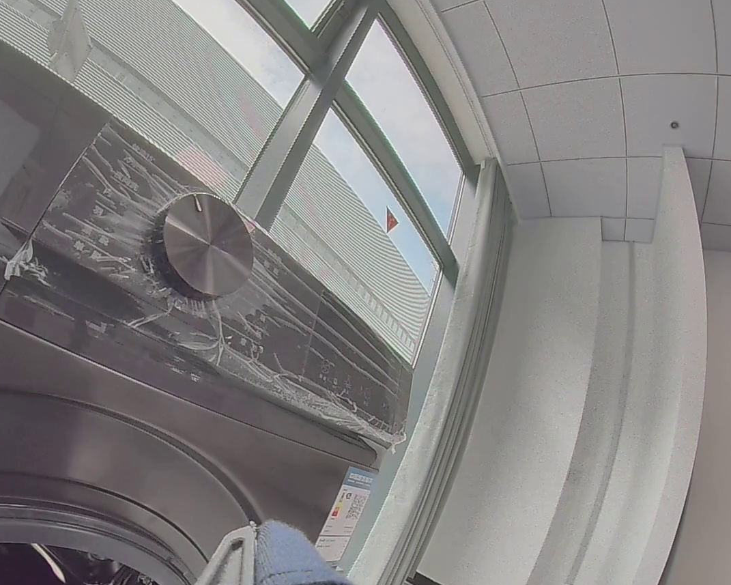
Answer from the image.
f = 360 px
Let me know the depth of the point at (364, 288). In feet, please. Answer: 5.5 ft
Say the depth of the point at (519, 404). In feet, please. Answer: 7.6 ft
checking depth order, the point at (246, 357) or the point at (435, 361) nearer the camera? Answer: The point at (246, 357)
What's the depth to the point at (361, 455)? In feet, please. Answer: 1.1 ft
Could you estimate how far the point at (525, 273) is from the camera? In feet, please. Answer: 9.1 ft
Compute the depth of the point at (86, 355) in camera coordinates. In feet, please. Answer: 0.4 ft
What's the distance between the point at (86, 355) and the point at (246, 357)? In feet, please. Answer: 0.3 ft
